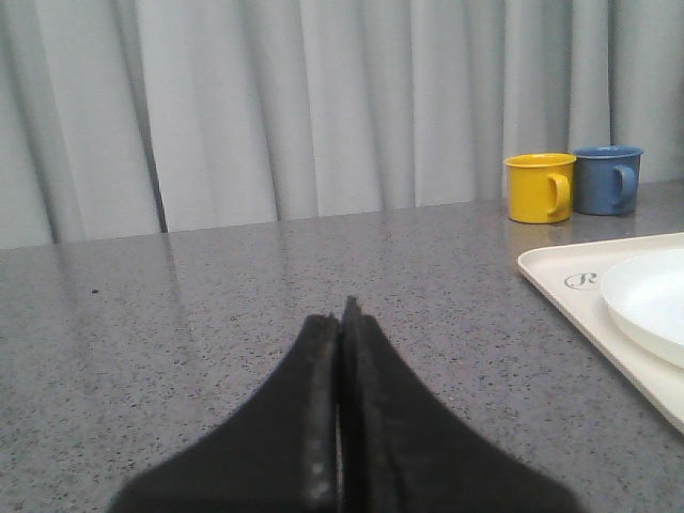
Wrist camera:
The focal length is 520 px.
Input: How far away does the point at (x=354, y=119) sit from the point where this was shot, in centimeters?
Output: 68.5 cm.
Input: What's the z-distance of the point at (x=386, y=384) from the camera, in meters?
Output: 0.086 m.
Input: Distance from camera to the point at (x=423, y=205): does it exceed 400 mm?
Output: Yes.
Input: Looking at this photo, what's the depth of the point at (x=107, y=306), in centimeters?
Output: 48.3 cm.
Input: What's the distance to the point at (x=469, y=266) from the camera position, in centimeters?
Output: 48.5 cm.
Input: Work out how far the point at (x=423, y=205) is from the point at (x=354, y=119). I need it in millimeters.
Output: 152 mm.
